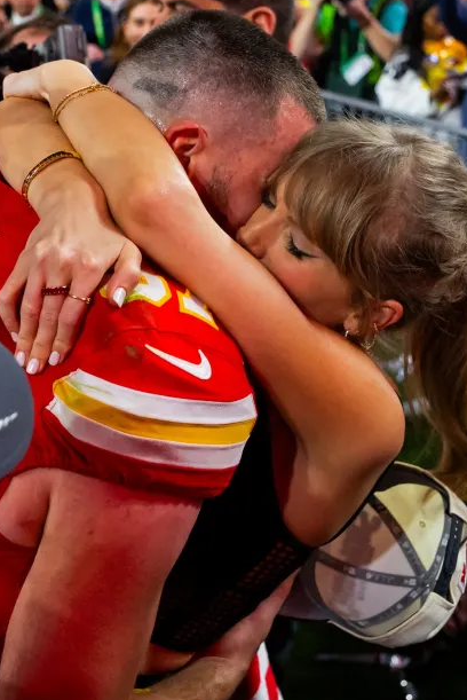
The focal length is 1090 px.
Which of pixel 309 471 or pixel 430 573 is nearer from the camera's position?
pixel 309 471

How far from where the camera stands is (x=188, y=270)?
1284 mm

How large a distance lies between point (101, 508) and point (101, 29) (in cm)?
587

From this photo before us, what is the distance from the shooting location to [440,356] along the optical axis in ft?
5.40

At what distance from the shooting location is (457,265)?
1429 millimetres

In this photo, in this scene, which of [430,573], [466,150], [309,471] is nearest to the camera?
[309,471]

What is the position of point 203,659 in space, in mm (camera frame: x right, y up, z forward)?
(-43, -439, 1538)

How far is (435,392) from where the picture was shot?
1692mm

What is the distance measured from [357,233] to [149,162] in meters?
0.27

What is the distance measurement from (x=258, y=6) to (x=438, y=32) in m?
3.35

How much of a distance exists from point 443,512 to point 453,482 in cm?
11

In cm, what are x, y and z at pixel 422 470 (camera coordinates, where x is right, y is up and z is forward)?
(31, -20, 180)

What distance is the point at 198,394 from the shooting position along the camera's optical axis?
115 cm

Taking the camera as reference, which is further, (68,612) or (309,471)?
(309,471)

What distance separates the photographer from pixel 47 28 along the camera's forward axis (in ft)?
12.8

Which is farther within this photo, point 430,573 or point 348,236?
point 430,573

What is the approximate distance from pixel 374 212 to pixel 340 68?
515cm

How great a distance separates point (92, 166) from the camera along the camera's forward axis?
1408mm

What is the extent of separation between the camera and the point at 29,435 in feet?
3.23

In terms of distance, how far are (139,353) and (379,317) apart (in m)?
0.40

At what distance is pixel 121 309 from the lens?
1.19 metres

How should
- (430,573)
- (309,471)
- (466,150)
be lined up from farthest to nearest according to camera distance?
(466,150)
(430,573)
(309,471)

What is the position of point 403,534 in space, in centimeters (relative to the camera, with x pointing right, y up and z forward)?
(27, -29, 171)
